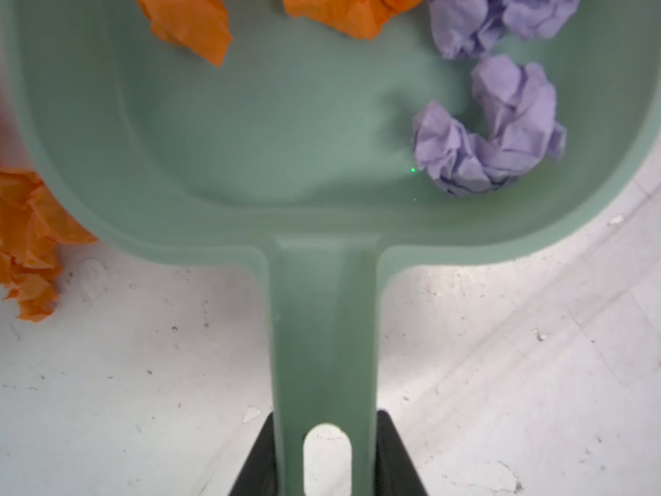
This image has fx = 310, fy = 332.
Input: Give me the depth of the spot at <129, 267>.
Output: The depth at the spot at <129, 267> is 0.117 m.
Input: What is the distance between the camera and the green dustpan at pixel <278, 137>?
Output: Along the camera's viewing axis, the green dustpan at pixel <278, 137> is 0.097 m out.
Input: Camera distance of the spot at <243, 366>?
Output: The spot at <243, 366> sits 0.125 m from the camera.
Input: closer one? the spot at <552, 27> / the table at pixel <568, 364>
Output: Of the two, the spot at <552, 27> and the table at pixel <568, 364>, the one nearest the camera is the spot at <552, 27>.
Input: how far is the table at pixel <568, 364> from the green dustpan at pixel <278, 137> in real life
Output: The estimated distance from the table at pixel <568, 364> to the green dustpan at pixel <278, 137> is 0.126 m.
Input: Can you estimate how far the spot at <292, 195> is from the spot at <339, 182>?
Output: The 3D distance between the spot at <339, 182> and the spot at <292, 195> comes to 0.015 m.
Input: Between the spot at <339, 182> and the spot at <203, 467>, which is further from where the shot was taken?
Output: Given the spot at <203, 467> and the spot at <339, 182>, the farther one from the lens is the spot at <203, 467>.
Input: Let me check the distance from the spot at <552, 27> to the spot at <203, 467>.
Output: The Euclidean distance from the spot at <552, 27> to the spot at <203, 467> measures 0.191 m.
